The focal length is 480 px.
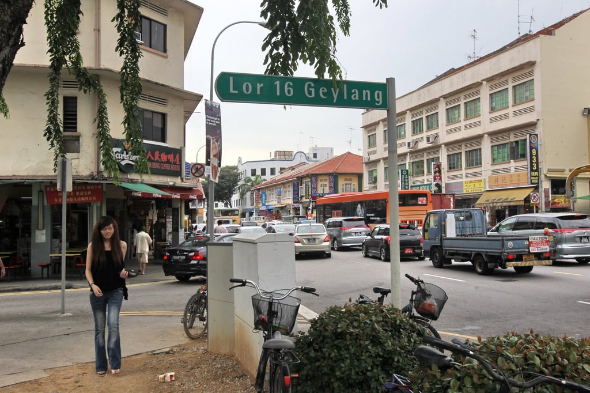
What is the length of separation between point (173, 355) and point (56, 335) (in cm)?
274

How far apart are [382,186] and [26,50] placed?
124 feet

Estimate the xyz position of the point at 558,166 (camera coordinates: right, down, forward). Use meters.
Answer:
(17.20, -1.94, 31.36)

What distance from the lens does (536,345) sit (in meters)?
2.72

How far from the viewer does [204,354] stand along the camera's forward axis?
6320mm

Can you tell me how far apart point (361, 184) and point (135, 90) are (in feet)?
199

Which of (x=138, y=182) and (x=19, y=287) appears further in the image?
(x=138, y=182)

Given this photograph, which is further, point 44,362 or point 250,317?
point 44,362

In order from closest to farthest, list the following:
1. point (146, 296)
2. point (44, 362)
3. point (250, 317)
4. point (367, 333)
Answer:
point (367, 333), point (250, 317), point (44, 362), point (146, 296)

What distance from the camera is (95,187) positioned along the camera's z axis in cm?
1691

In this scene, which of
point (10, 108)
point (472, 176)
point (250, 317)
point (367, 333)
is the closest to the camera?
point (367, 333)

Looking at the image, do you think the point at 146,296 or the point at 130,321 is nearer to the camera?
the point at 130,321

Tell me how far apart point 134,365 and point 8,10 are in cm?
423

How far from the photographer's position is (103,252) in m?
5.79

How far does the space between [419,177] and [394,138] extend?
4031 centimetres

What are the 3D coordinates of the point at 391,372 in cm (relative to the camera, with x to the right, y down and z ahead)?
(74, 135, 368)

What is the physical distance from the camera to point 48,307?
10867 millimetres

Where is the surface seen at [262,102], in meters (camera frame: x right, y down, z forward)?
(-0.35, -1.01, 5.16)

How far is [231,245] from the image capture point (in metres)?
5.80

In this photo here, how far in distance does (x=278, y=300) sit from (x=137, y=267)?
16.9 meters

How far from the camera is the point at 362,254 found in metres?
23.2

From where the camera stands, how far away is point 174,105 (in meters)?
20.2

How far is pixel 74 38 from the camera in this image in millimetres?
6117
